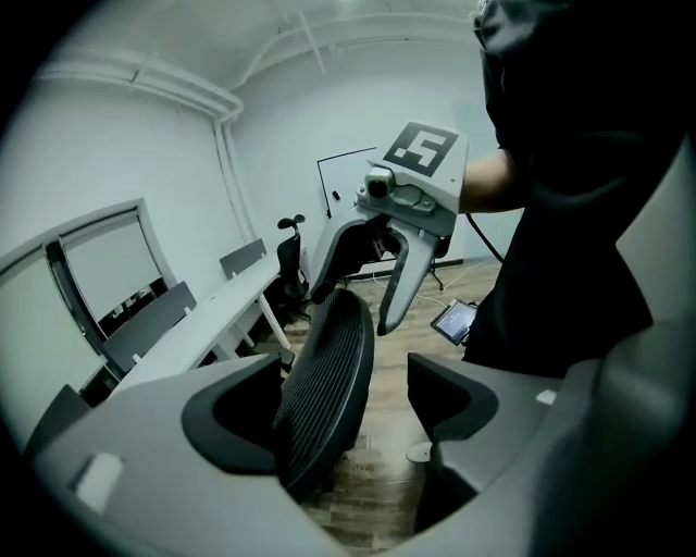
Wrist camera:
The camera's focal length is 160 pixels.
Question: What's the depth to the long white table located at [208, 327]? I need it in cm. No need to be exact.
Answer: About 83 centimeters

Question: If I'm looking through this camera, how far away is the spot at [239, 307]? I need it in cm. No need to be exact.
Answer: About 101 centimeters

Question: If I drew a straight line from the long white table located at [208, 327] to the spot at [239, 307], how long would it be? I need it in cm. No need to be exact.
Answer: About 25 centimeters

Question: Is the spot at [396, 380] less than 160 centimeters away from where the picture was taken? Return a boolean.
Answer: True

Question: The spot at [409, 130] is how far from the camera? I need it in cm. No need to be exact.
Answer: About 13 centimeters

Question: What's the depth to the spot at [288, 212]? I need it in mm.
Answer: About 2085 millimeters

